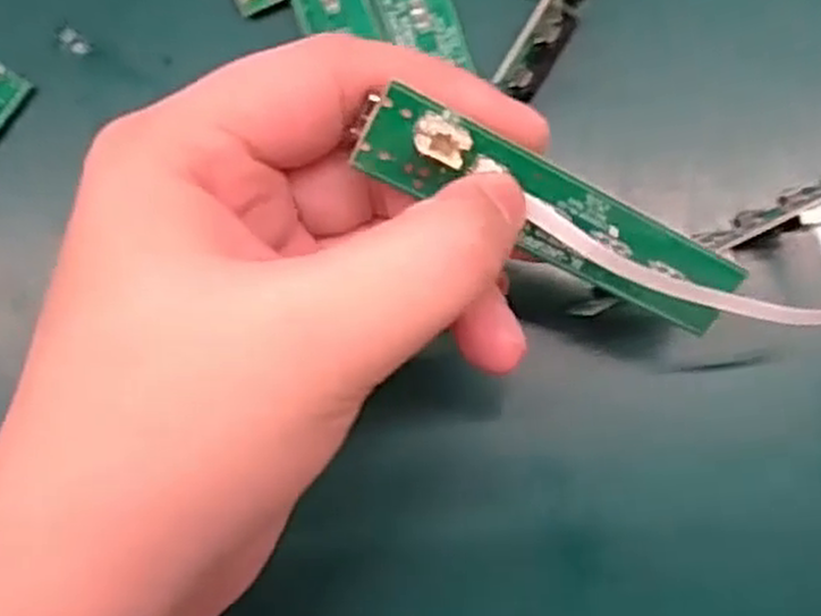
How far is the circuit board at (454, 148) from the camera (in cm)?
16.9
